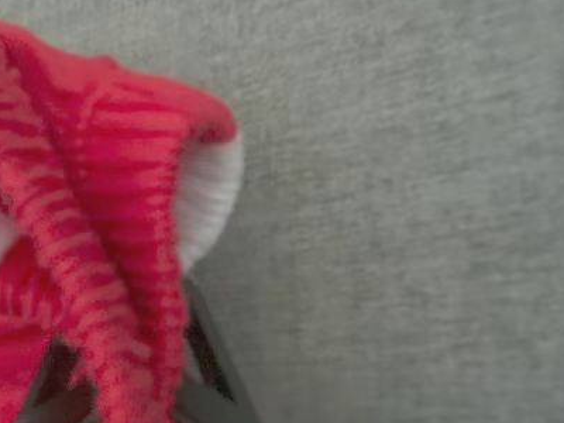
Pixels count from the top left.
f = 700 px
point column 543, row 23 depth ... 11.0 centimeters.
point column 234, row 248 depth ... 11.7 centimeters.
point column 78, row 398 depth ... 7.5 centimeters.
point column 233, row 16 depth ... 12.8 centimeters.
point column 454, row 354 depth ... 10.3 centimeters.
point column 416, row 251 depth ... 10.8 centimeters.
